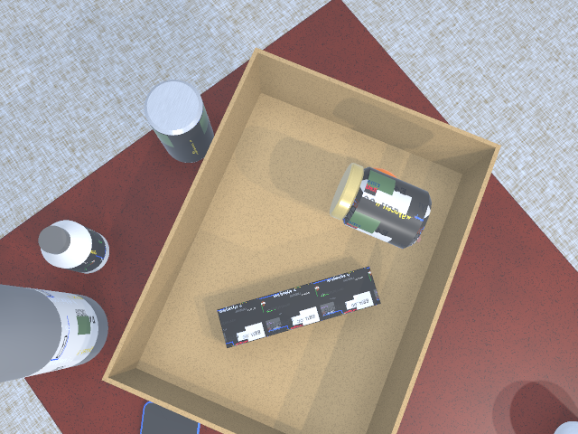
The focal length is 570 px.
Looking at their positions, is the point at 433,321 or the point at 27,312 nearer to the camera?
the point at 27,312

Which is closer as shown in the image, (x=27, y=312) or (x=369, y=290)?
(x=27, y=312)

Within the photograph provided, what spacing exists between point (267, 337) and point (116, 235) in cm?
23.4

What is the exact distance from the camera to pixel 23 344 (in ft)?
1.58

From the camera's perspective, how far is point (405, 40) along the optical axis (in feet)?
4.86

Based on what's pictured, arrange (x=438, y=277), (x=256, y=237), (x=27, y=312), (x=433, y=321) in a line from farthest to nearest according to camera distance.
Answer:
(x=256, y=237) → (x=438, y=277) → (x=433, y=321) → (x=27, y=312)

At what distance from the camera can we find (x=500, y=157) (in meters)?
1.43

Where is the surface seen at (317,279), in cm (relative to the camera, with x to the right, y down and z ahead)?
(3.6, 8.0, 72.6)

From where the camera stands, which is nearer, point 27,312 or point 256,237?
point 27,312

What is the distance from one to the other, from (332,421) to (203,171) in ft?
1.12

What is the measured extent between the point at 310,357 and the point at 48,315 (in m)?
0.32

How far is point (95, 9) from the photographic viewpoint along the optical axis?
1481 millimetres

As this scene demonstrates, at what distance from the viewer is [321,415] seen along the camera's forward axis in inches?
27.41

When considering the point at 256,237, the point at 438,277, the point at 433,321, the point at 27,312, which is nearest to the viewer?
the point at 27,312

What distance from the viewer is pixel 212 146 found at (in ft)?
2.08

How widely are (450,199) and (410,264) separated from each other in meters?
0.10

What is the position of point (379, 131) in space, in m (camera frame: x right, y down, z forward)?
(0.116, -0.109, 0.730)

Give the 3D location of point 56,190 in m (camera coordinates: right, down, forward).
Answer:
(-0.569, -0.065, 1.393)

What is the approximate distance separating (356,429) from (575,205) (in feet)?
3.26

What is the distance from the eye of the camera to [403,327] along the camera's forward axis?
717mm

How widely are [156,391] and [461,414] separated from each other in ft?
1.21

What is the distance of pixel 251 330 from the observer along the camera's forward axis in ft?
2.22

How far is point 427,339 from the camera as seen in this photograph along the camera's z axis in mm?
600
